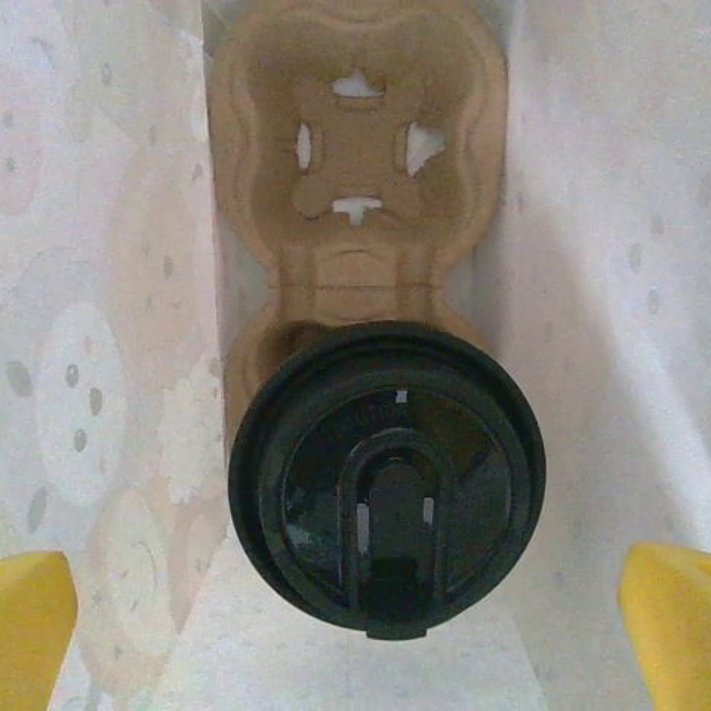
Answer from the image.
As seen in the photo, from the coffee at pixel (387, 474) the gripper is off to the left.
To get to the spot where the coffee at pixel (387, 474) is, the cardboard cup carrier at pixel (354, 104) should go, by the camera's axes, 0 inches right, 5 inches down and 4 inches back.
